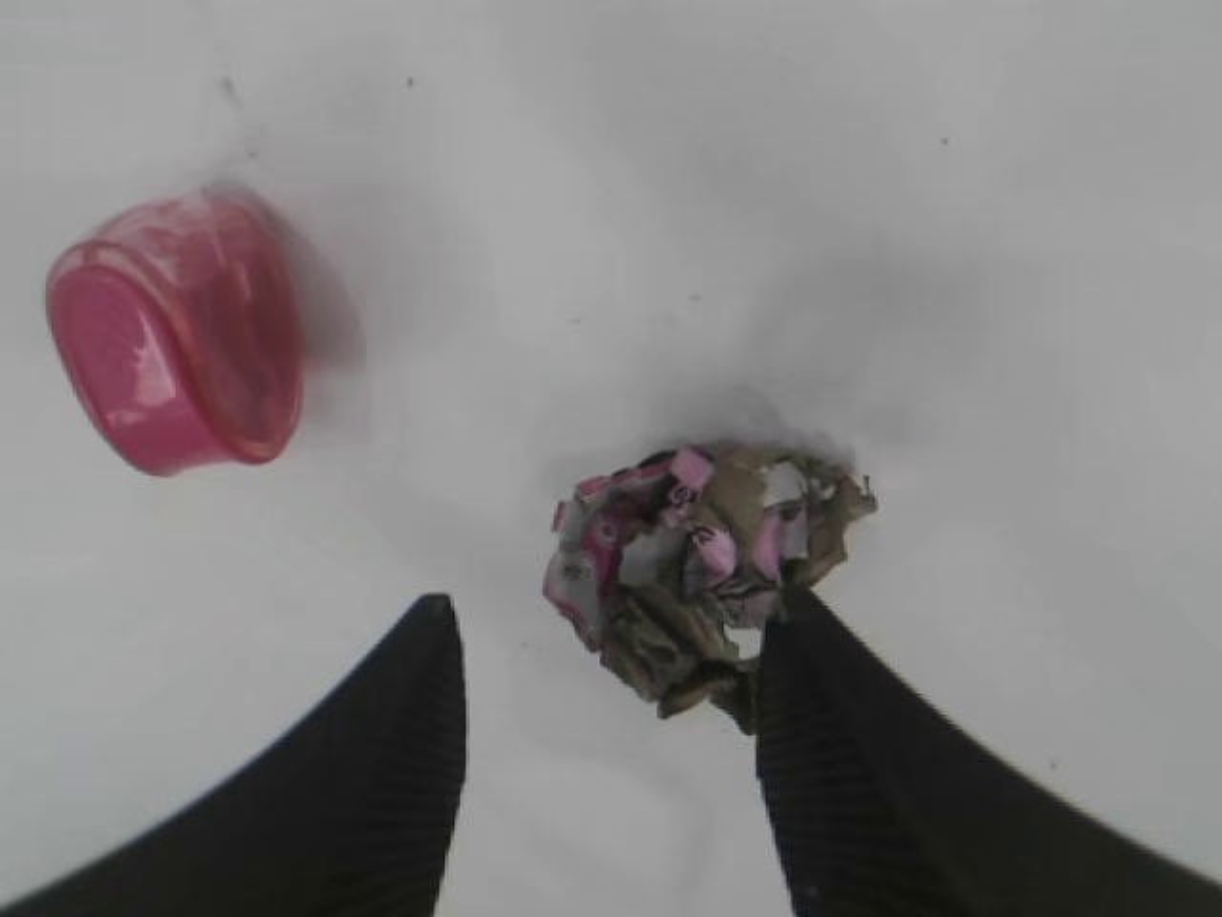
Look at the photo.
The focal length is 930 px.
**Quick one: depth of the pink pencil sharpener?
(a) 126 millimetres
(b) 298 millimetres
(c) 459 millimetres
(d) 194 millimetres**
a

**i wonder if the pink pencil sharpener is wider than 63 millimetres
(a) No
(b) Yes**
a

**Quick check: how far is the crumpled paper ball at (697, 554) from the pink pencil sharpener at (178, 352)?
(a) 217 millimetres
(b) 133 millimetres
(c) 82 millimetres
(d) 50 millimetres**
c

